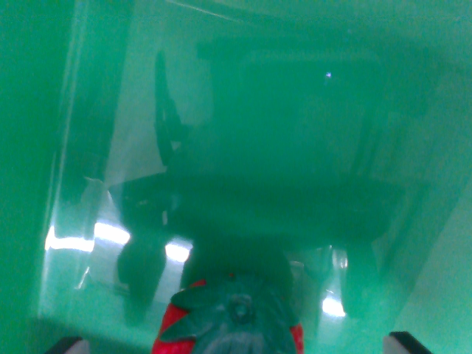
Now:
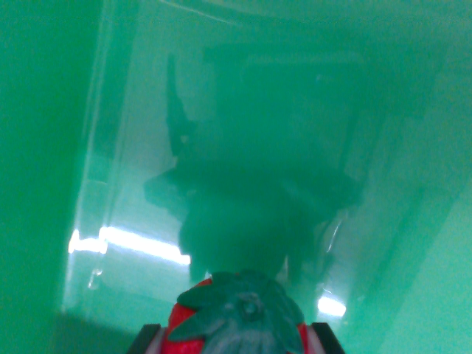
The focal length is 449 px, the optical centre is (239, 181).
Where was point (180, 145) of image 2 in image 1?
moved
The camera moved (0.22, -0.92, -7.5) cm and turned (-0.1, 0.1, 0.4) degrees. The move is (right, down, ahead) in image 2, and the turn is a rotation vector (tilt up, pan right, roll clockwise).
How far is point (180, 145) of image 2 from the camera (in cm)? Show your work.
In image 1: it moved, so can't triangulate
Estimated depth ~ 16.6 cm
